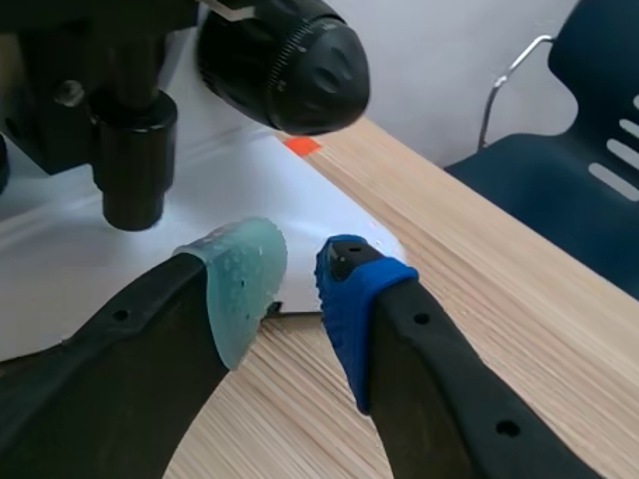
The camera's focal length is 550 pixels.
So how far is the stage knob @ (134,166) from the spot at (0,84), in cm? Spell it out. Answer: Eight centimetres.
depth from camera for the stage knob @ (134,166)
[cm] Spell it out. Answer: Eighteen centimetres.
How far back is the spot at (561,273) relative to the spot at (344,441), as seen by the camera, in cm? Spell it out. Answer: Twelve centimetres.
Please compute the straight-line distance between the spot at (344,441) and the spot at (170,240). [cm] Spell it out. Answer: Twelve centimetres.
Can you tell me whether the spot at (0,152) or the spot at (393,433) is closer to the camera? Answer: The spot at (393,433).
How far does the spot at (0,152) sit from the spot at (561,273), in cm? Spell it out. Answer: Thirty-three centimetres.
